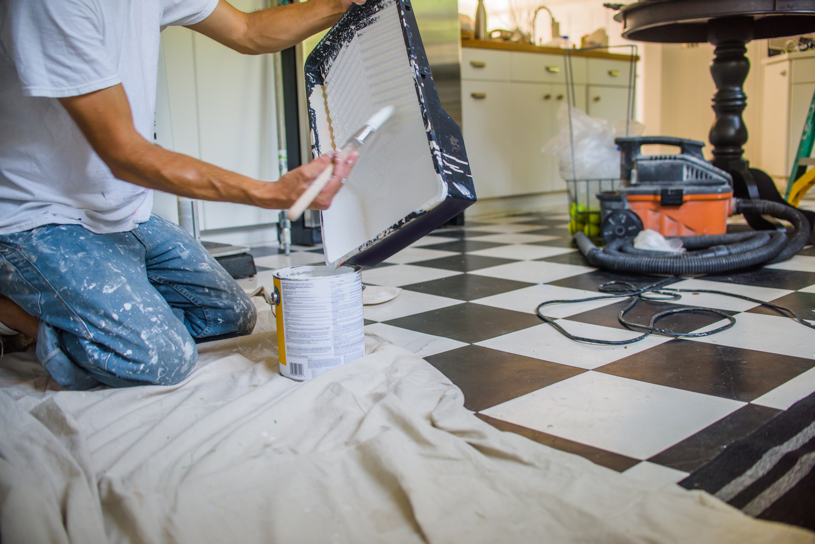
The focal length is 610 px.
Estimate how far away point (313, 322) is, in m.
0.88
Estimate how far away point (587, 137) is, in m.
2.25
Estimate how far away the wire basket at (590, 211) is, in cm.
228.7
